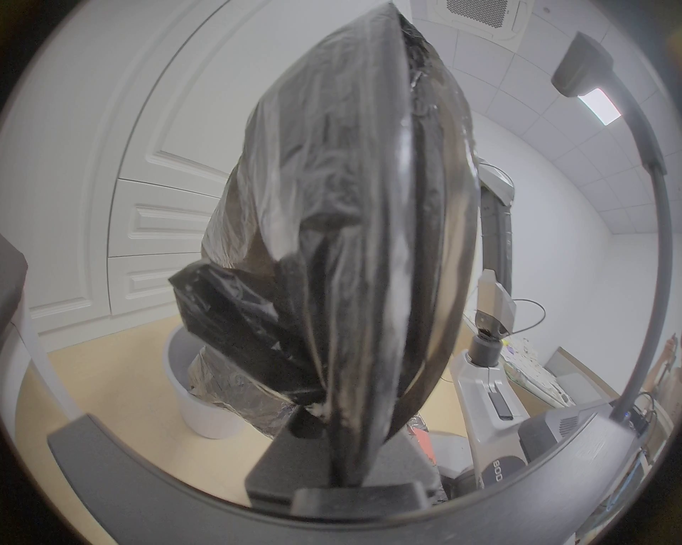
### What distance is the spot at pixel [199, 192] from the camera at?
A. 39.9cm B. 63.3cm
A

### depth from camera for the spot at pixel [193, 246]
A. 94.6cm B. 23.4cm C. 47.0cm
C

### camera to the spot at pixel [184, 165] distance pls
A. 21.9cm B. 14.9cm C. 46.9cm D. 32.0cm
D

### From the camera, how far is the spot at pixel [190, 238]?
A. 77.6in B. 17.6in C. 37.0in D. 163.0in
B

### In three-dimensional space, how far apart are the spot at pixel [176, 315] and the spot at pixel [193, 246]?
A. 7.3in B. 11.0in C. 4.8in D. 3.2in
B

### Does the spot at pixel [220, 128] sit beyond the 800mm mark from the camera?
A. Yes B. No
B

